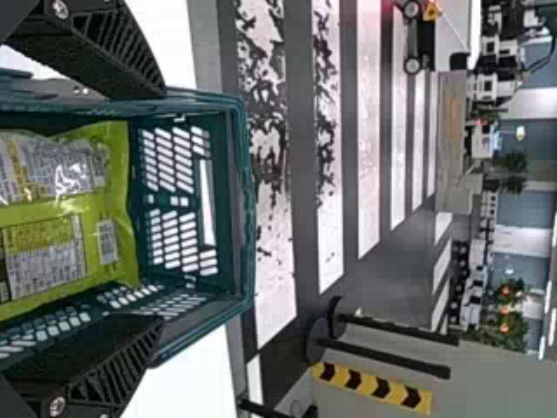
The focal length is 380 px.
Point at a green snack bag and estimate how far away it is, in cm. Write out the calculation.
Pixel: (63, 249)
Opposite edges: (51, 140), (62, 297)
Apparent size = √((62 − 51)² + (297 − 140)²) = 157 px
Actual size ≈ 13.2 cm
Depth = focal length × actual size / apparent size = 380 × 13.2 / 157 = 31.9 cm
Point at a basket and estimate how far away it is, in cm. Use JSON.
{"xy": [192, 195], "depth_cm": 38.7}
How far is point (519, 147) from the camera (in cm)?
1258.5
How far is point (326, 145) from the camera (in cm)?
253.1
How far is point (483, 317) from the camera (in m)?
9.42
